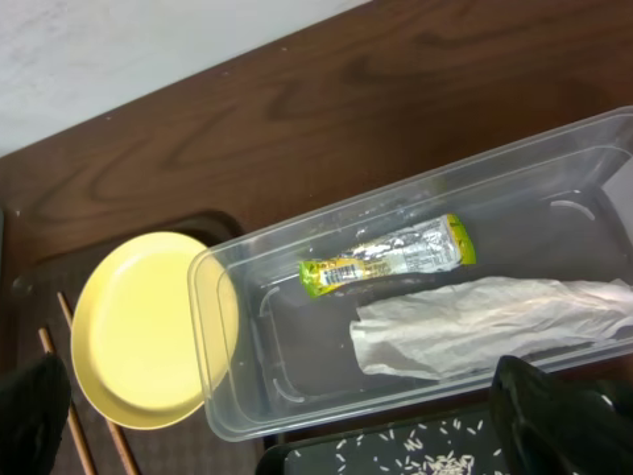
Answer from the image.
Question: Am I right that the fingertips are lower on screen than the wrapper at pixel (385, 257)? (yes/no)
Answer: Yes.

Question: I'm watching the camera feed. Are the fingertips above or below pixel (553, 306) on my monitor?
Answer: Below.

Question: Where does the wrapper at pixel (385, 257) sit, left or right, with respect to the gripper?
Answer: right

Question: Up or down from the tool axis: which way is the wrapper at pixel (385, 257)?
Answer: down

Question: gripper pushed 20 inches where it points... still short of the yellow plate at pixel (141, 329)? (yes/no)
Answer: No.

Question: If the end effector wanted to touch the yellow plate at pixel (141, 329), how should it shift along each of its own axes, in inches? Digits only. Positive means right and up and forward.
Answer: -5.4, -7.7, 11.1

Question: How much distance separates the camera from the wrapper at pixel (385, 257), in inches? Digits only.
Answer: 13.3

